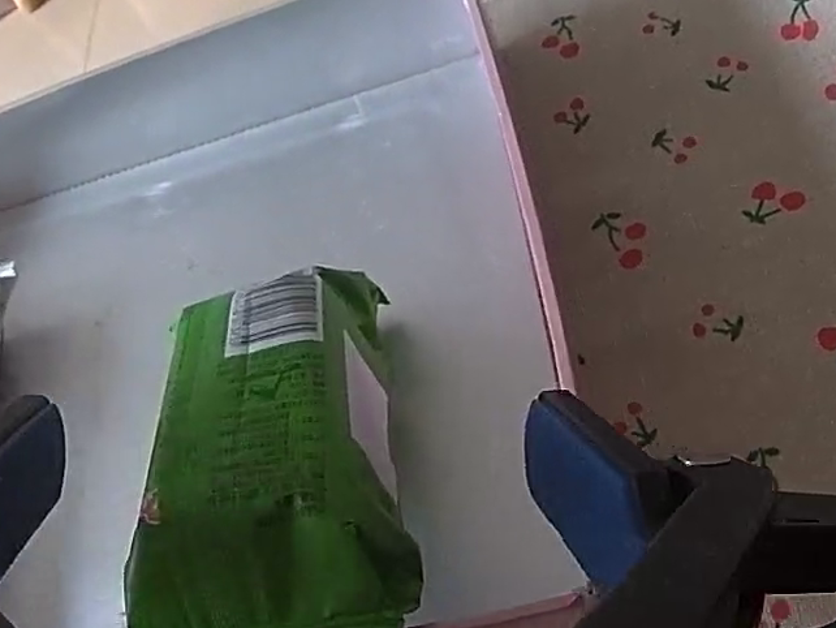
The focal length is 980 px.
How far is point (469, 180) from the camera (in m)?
0.28
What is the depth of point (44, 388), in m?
0.29
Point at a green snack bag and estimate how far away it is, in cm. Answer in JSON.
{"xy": [275, 556], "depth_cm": 16.5}
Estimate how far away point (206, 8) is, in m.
1.00
